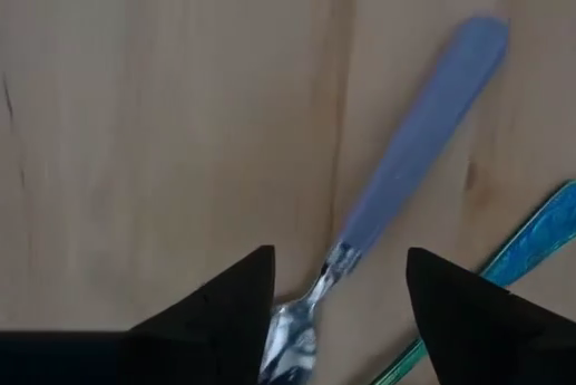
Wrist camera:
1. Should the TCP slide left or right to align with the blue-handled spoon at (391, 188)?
Should be right.
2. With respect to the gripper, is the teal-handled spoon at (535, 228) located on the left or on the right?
Hmm, right.
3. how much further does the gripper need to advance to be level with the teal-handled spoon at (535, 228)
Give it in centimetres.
Roughly 3 cm ahead of the tips.
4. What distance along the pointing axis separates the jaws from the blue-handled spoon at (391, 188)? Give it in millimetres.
Close to 25 mm.
